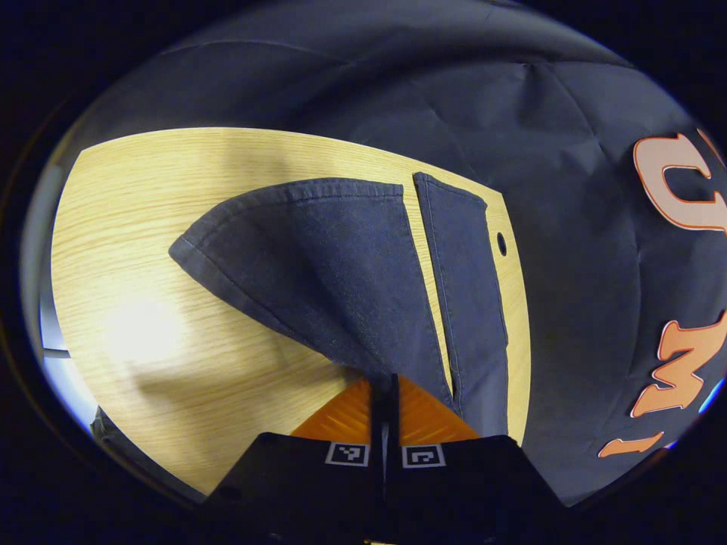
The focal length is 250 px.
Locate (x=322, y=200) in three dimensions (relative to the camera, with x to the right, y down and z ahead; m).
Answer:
(-0.031, -0.060, 0.170)

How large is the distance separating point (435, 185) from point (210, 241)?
0.900 feet

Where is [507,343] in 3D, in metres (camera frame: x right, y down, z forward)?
(0.284, 0.161, 0.404)

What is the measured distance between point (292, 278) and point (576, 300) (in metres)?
0.65

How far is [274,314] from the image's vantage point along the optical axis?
136 millimetres

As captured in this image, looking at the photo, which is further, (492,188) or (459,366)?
(492,188)

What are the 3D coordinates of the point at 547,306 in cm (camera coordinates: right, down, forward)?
(49.7, 10.5, 51.5)

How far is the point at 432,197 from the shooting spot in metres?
0.28

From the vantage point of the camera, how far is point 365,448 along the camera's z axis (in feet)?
0.20

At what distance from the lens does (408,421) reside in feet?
0.28

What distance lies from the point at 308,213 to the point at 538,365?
778 mm

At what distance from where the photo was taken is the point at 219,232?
0.393 ft

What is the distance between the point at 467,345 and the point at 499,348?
142 mm

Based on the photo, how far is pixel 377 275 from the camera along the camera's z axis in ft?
0.64

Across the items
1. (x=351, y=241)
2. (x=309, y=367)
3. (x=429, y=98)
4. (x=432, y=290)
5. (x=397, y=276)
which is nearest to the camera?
(x=309, y=367)

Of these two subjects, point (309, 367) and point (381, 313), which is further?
point (381, 313)

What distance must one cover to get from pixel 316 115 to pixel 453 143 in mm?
385

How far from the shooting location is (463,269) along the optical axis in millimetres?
310

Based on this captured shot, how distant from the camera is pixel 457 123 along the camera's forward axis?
0.49 m

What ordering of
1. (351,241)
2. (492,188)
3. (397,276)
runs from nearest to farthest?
(351,241) → (397,276) → (492,188)

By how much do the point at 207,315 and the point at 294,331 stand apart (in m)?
0.06

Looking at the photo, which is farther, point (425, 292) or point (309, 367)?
point (425, 292)

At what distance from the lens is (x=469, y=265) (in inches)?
12.75
